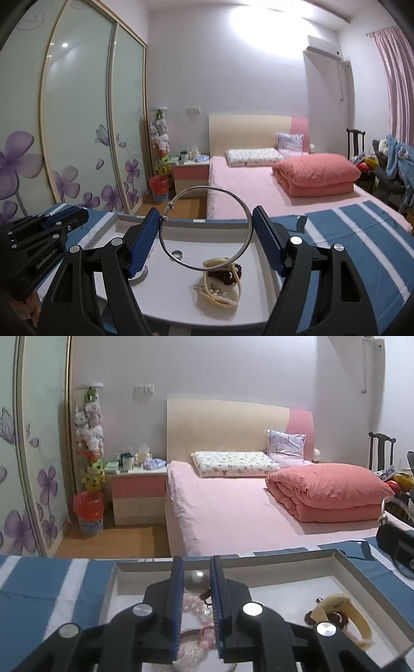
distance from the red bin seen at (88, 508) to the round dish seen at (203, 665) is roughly 1.7 metres
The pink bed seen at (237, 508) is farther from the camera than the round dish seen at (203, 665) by 1.1 metres.
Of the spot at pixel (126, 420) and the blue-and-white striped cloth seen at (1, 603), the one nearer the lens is the blue-and-white striped cloth seen at (1, 603).
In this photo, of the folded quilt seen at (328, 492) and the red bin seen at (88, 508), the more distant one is the red bin.
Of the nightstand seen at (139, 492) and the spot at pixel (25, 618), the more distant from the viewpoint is the nightstand seen at (139, 492).
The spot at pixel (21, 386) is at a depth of 0.9 metres.
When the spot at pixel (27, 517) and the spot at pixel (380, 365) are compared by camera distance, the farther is the spot at pixel (380, 365).
